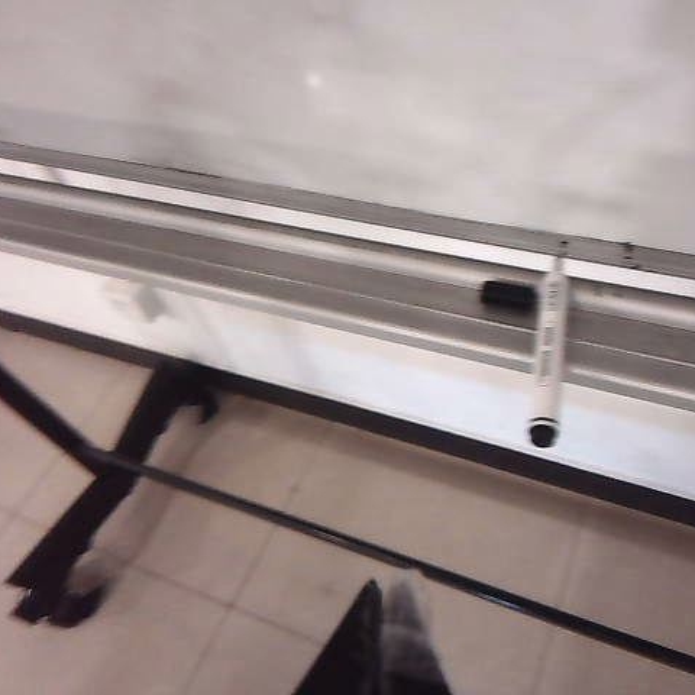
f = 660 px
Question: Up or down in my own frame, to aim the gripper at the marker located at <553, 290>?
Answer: down

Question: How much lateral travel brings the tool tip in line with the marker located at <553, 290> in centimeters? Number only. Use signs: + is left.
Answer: -7.8

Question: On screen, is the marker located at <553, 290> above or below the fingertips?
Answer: above

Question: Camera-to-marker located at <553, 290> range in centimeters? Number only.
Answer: 38.4

